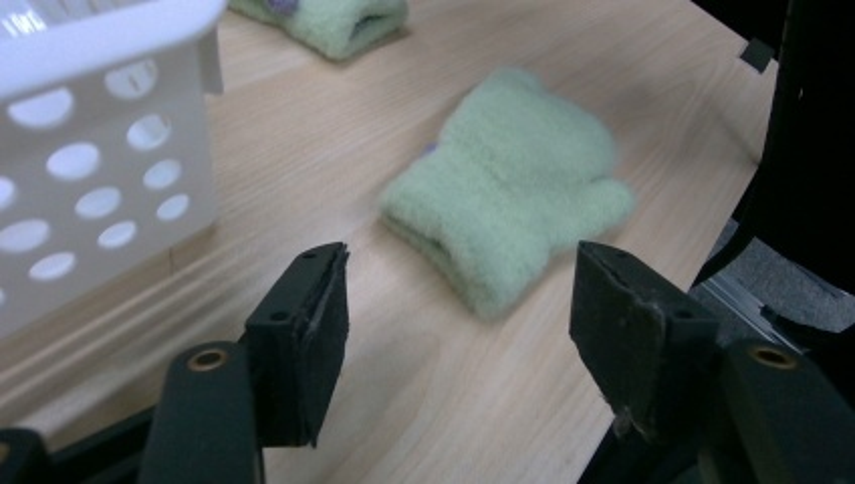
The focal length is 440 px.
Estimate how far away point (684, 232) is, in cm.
21.0
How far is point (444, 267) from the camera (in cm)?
15.7
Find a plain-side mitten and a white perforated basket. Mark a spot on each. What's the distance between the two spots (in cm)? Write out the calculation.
Plain-side mitten: at (511, 186), depth ≈ 16.9 cm
White perforated basket: at (99, 152), depth ≈ 8.8 cm
Difference across the image ≈ 9.9 cm
Depth difference = 16.9 - 8.8 = 8.1 cm
Distance = √(difference across the image² + depth difference²) = √(9.9² + 8.1²) = 12.8 cm
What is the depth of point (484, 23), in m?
0.257
